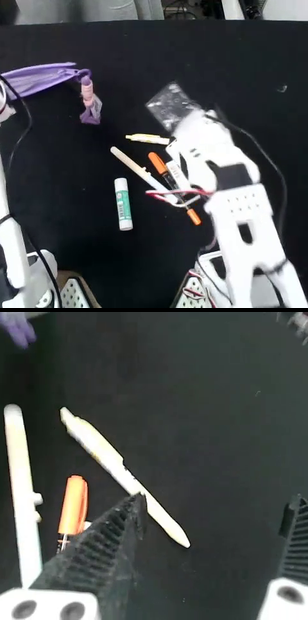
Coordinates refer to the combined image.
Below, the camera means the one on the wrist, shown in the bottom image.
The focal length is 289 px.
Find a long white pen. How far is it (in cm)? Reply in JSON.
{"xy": [21, 484], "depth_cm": 20.4}
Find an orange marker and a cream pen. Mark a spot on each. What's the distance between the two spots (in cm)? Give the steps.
Orange marker: at (72, 508), depth ~ 21.1 cm
Cream pen: at (121, 472), depth ~ 23.4 cm
Gap in the image plane ~ 4.0 cm
Depth gap = 23.4 - 21.1 = 2.3 cm
Straight-line distance = sqrt(gap in the image plane**2 + depth gap**2) = sqrt(4.0**2 + 2.3**2) = 4.6 cm
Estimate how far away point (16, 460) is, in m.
0.206
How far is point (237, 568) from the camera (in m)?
0.249
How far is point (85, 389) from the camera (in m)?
0.241
